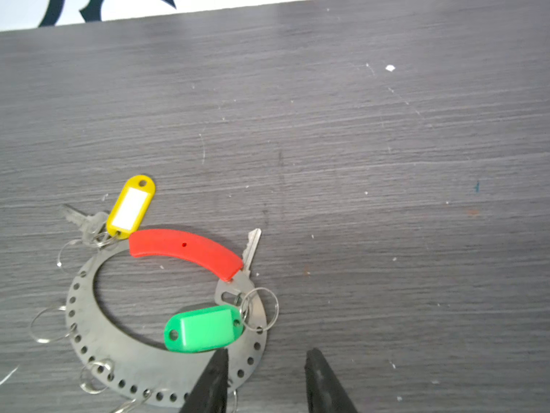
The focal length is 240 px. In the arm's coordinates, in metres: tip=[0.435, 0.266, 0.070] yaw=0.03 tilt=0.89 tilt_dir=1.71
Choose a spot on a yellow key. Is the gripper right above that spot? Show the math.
Yellow key: at (137, 193)
Spot straight below the gripper: (278, 352)
Gap right in the image ≈ -0.102 m
Gap up in the image ≈ 0.102 m
Image right, in the arm's axes = (cos(yaw), sin(yaw)) = (cos(0.03), sin(0.03)) = (1.000, 0.030)
Image up, in the arm's axes = (-sin(yaw), cos(yaw)) = (-0.030, 1.000)
Move = gap right × image right + gap up × image up = -0.102 × (1.000, 0.030) + 0.102 × (-0.030, 1.000) = (-0.105, 0.099) m
Goal = tip + move = (0.435, 0.266) + (-0.105, 0.099) = (0.330, 0.365) m
Distance to move = √((-0.105)² + 0.099²) = 0.144 m
Lined up (within 0.02 m)? 0.144 ≥ 0.02, so no
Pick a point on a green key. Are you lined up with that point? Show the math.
Green key: at (203, 329)
Spot straight below the gripper: (278, 352)
Gap right in the image ≈ -0.045 m
Gap up in the image ≈ 0.012 m
Image right, in the arm's axes = (cos(yaw), sin(yaw)) = (cos(0.03), sin(0.03)) = (1.000, 0.030)
Image up, in the arm's axes = (-sin(yaw), cos(yaw)) = (-0.030, 1.000)
Move = gap right × image right + gap up × image up = -0.045 × (1.000, 0.030) + 0.012 × (-0.030, 1.000) = (-0.045, 0.011) m
Goal = tip + move = (0.435, 0.266) + (-0.045, 0.011) = (0.390, 0.277) m
Distance to move = √((-0.045)² + 0.011²) = 0.046 m
Lined up (within 0.02 m)? 0.046 ≥ 0.02, so no
